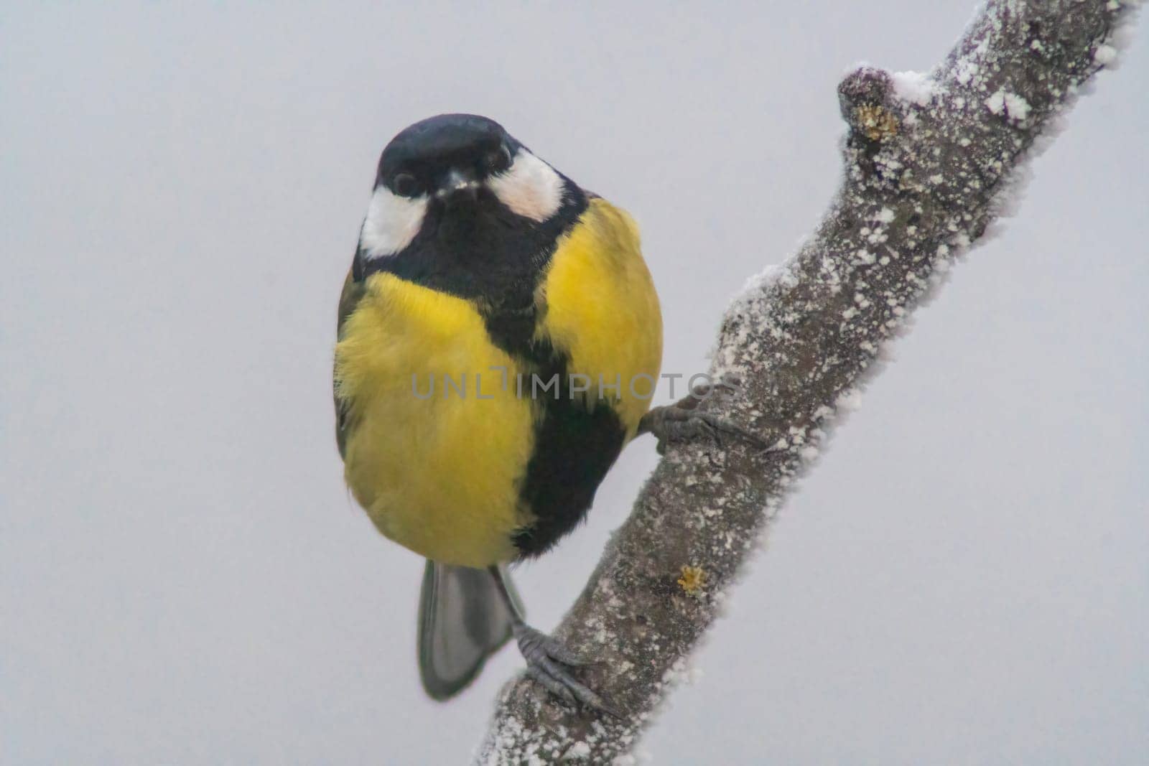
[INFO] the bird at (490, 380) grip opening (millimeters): 59
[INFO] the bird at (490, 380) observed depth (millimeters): 239
